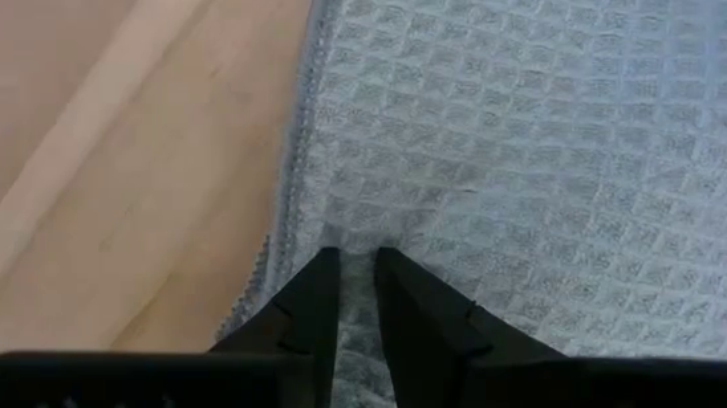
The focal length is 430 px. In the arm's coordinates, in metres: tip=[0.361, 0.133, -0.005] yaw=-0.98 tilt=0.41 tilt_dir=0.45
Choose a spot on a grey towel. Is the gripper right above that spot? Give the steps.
Grey towel: at (353, 270)
Going straight down, the gripper lands at: (359, 272)
Offset right in the picture ≈ -0.001 m
Offset up in the picture ≈ 0.001 m
Picture right, in the arm's axes = (cos(yaw), sin(yaw)) = (cos(-0.98), sin(-0.98)) = (0.557, -0.830)
Picture up, in the arm's axes = (-sin(yaw), cos(yaw)) = (0.830, 0.557)
Move = offset right × picture right + offset up × picture up = -0.001 × (0.557, -0.830) + 0.001 × (0.830, 0.557) = (0.000, 0.001) m
Target = tip + move = (0.361, 0.133) + (0.000, 0.001) = (0.361, 0.134) m
Distance to move = √(0.000² + 0.001²) = 0.001 m
Lined up (within 0.02 m)? 0.001 < 0.02, so yes
